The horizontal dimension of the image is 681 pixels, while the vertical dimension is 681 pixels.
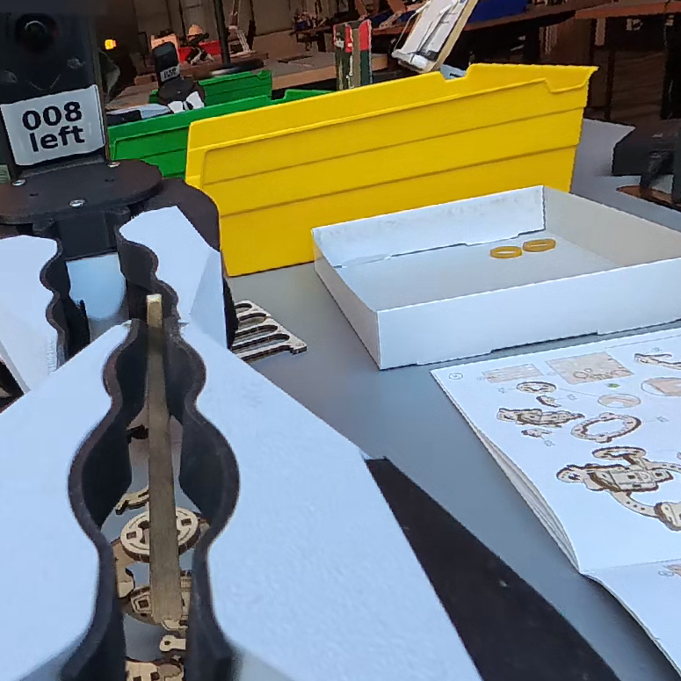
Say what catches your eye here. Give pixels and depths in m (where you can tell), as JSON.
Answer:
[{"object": "assembly", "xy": [130, 565]}, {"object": "wooden parts sheet", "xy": [266, 336], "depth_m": 0.436}, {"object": "stick", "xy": [160, 455]}, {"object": "white tray", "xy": [509, 328], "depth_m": 0.393}]

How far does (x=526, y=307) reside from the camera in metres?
0.390

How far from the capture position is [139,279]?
234 millimetres

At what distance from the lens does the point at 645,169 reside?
2.148 ft

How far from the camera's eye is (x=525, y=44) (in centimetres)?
449.0

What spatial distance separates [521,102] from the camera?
0.559 meters

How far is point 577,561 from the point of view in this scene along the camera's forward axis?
0.803ft

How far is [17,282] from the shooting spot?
20.8cm
